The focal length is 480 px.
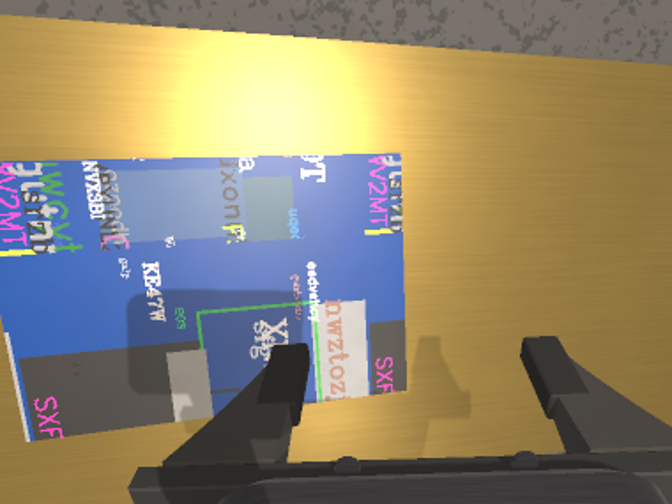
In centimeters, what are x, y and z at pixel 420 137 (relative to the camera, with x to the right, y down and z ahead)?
(4.4, -5.9, 24.9)

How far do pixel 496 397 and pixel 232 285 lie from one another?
0.165 metres

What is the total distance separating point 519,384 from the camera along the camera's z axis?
275 millimetres

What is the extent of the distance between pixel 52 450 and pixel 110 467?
0.028 meters

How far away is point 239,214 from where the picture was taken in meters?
0.230

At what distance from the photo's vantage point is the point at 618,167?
267 mm

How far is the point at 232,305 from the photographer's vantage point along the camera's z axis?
235 mm

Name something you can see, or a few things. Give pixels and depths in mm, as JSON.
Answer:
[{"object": "book", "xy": [191, 282], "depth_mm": 231}]

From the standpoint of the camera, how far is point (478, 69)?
249 mm

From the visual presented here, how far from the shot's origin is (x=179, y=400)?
23.7 cm

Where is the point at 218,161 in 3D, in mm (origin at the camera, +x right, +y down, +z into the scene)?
(-52, -40, 226)

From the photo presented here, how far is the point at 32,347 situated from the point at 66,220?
2.32 inches

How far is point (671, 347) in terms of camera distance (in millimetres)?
288

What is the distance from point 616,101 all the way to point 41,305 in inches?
12.06

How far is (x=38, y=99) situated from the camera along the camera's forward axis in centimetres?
22.4
